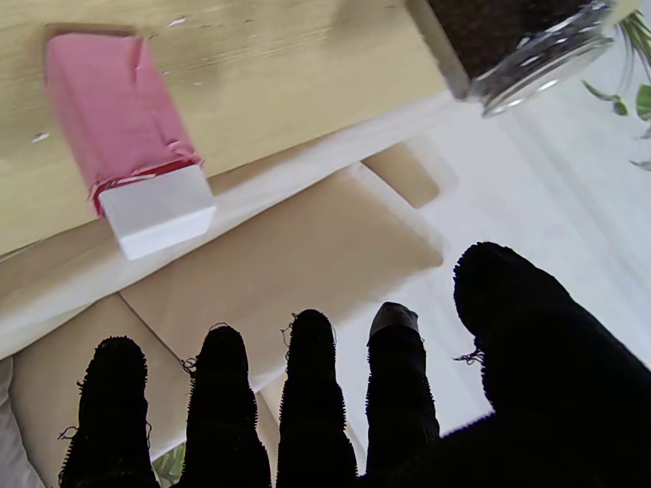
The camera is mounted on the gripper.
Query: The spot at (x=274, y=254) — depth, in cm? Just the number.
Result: 54
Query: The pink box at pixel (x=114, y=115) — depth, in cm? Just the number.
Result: 21
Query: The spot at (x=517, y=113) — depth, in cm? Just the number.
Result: 75
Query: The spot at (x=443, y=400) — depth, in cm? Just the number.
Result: 53
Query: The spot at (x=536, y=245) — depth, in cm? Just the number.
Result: 66
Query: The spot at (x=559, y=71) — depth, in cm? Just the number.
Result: 30
